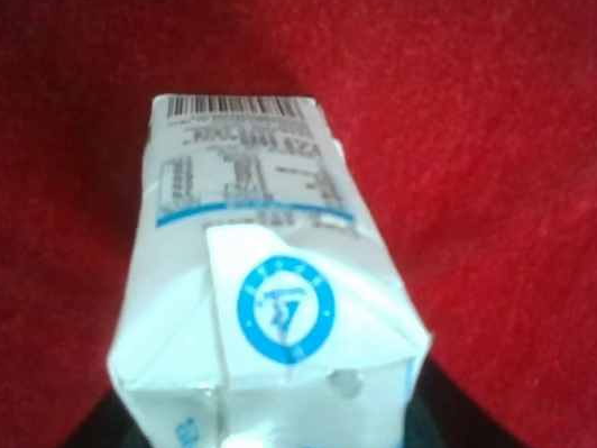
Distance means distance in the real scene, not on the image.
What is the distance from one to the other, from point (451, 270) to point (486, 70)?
63 millimetres

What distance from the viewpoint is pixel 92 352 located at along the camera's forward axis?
0.692ft

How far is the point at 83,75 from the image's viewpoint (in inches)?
6.99

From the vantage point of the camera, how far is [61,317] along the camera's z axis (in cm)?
20.5

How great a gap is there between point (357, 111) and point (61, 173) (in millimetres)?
81

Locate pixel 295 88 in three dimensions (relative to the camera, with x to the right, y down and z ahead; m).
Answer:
(-0.001, -0.036, 0.185)

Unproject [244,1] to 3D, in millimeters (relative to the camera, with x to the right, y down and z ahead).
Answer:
(-14, -56, 175)

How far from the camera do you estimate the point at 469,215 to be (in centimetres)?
20.8

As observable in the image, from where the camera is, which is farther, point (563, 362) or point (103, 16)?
point (563, 362)

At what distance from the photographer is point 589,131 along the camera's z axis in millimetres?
201

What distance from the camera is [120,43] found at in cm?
17.5

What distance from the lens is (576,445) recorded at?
0.253m

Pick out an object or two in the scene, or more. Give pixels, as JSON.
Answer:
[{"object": "carton", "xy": [259, 276]}]

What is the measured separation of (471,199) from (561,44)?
5.0cm

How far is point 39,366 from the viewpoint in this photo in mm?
211

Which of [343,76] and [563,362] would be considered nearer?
[343,76]

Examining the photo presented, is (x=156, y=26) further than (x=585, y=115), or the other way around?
(x=585, y=115)

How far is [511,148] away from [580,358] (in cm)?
8.5
